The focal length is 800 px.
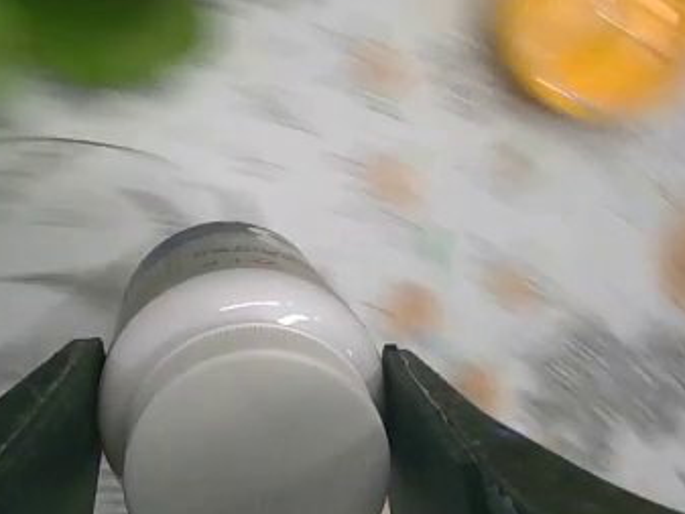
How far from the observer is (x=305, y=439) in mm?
114

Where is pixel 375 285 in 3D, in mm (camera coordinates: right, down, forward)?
(10, 9, 255)

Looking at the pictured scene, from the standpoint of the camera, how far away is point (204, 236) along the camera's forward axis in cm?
16.8

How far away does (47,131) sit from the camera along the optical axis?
0.212 meters

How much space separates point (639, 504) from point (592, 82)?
0.671 feet

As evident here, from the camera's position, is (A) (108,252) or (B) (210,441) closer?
(B) (210,441)

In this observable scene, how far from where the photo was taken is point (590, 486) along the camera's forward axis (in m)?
0.086

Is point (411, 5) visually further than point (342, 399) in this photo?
Yes

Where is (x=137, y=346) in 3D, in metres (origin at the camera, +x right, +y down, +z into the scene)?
(-0.032, 0.014, 0.120)

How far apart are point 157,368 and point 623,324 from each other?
21.8cm

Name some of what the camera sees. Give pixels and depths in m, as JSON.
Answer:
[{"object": "white pill bottle", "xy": [248, 431], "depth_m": 0.112}]

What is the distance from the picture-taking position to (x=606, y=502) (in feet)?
0.261

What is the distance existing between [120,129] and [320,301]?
4.58 inches

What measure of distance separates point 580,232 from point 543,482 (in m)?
0.205

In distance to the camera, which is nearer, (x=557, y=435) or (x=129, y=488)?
(x=129, y=488)

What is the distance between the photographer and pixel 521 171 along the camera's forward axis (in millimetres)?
267

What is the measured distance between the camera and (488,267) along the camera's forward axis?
26.9 centimetres

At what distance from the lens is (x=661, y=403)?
0.304 metres
